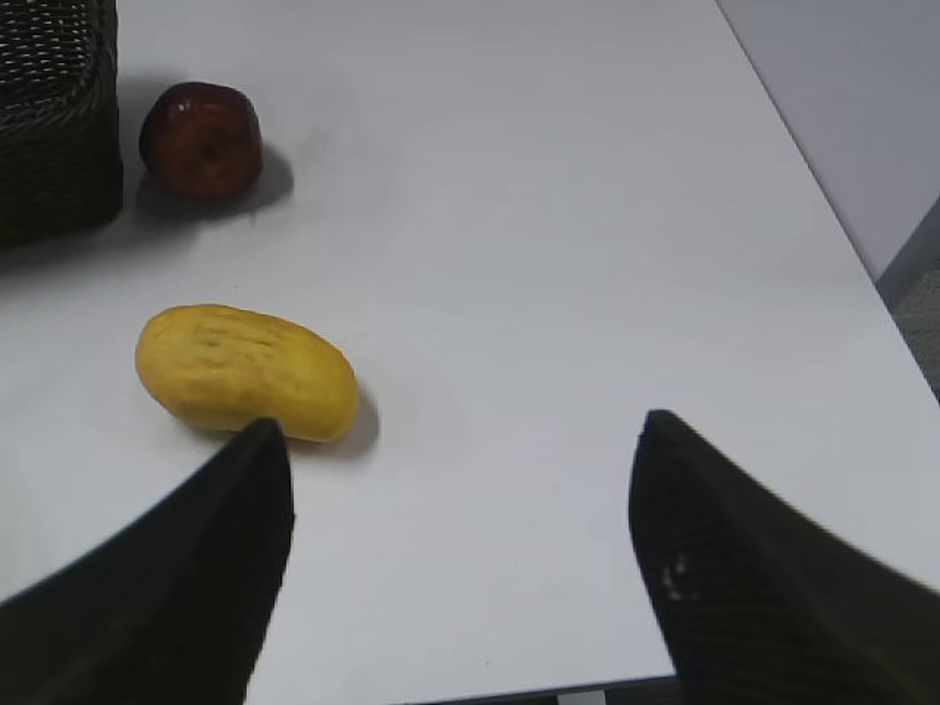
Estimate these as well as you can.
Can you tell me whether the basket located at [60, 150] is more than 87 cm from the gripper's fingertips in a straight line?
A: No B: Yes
A: No
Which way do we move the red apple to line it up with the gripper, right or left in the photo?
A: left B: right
B: right
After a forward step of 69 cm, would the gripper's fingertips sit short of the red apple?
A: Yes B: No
B: No
